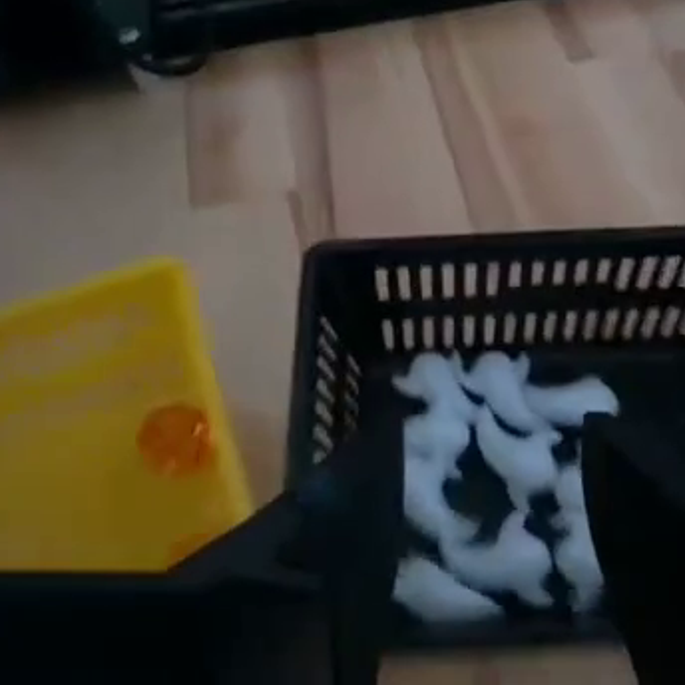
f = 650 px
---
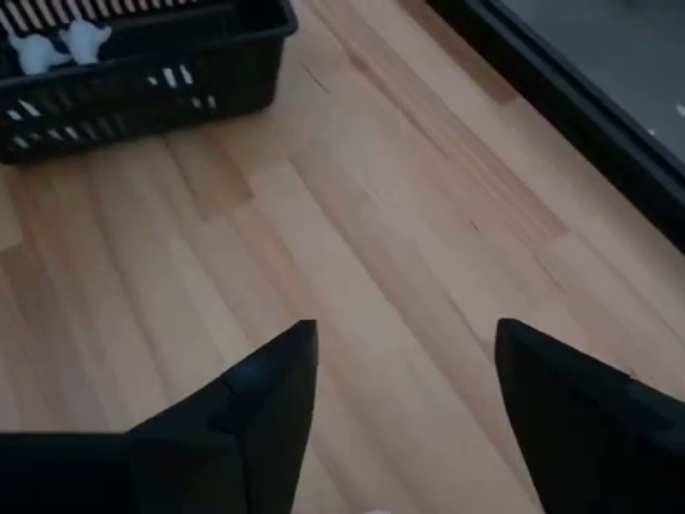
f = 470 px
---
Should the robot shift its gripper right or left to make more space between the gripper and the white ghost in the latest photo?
Right
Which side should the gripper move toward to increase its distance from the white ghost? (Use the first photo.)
Left
